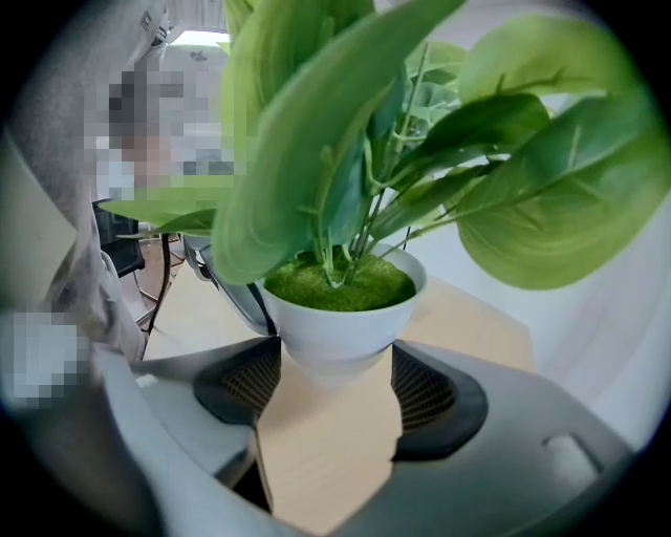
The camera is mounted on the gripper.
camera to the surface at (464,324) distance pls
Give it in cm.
34.9
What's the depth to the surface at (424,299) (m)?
0.450
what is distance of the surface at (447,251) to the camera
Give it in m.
0.636
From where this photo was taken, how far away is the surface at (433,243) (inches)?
27.3
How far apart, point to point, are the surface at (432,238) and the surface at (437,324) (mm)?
496
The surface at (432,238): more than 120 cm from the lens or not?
no
